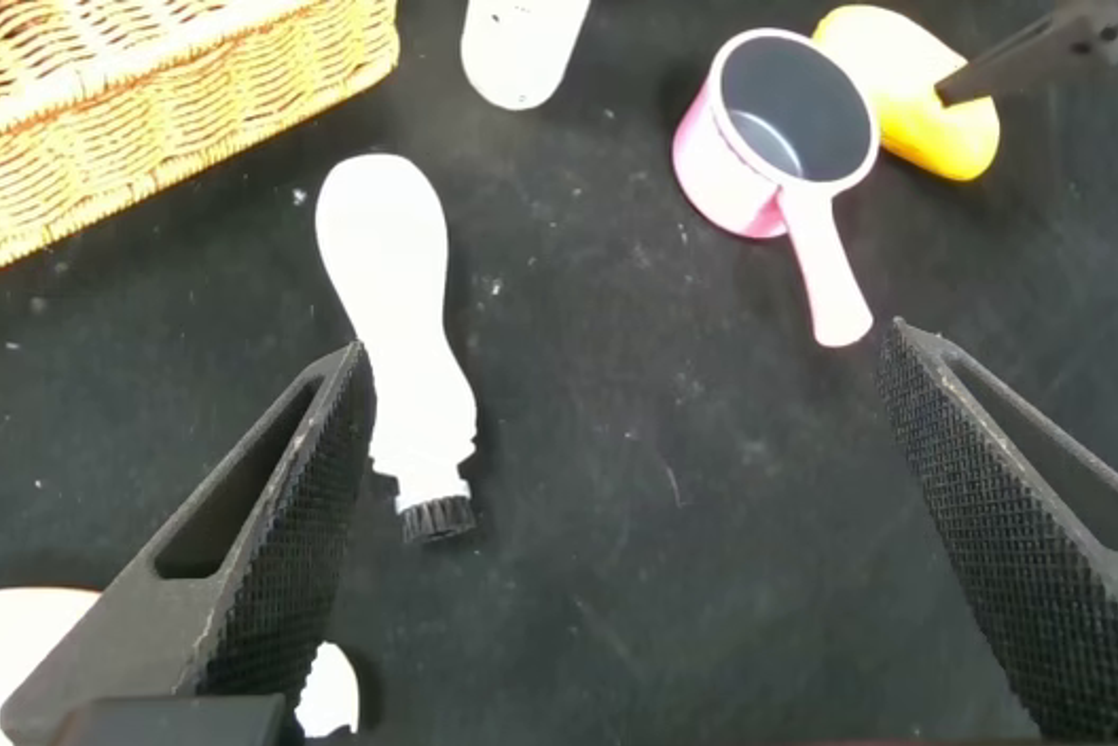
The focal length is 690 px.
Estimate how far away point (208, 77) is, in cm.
24.5
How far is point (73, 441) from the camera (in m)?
0.24
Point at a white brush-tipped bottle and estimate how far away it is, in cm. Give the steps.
Location: (380, 210)
Endpoints: (365, 155), (449, 534)
Apparent size = sqrt((449 - 365)^2 + (534 - 155)^2) = 388 px
True size ≈ 14.7 cm
Distance from the camera = focal length * true size / apparent size = 690 * 14.7 / 388 = 26.1 cm
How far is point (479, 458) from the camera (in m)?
0.27
